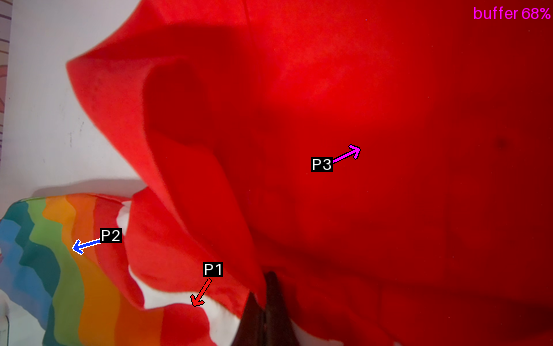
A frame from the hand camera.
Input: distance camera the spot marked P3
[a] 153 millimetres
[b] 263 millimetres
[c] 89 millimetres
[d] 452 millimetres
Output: [c] 89 millimetres
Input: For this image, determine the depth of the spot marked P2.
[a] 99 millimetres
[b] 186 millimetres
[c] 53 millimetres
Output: [b] 186 millimetres
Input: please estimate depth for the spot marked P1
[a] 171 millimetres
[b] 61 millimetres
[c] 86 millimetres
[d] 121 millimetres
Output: [d] 121 millimetres
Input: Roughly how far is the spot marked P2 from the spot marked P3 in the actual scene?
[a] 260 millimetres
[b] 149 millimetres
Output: [a] 260 millimetres
